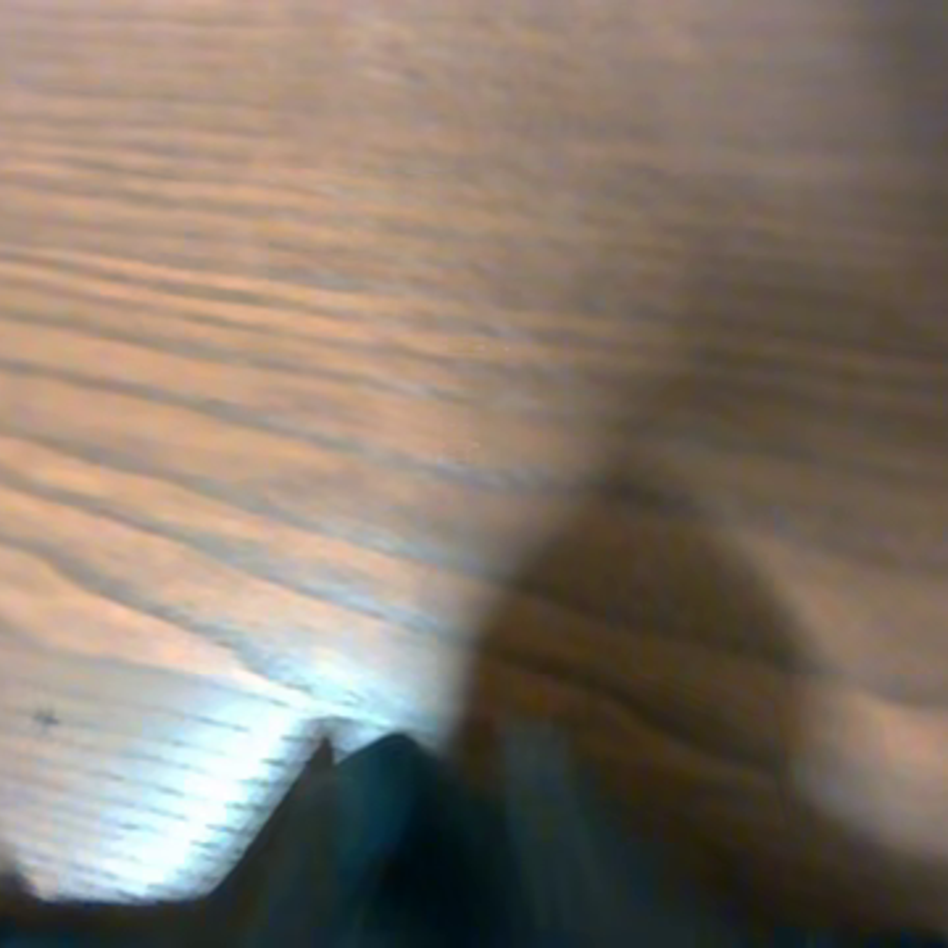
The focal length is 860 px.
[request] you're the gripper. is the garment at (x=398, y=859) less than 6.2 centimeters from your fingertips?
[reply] no
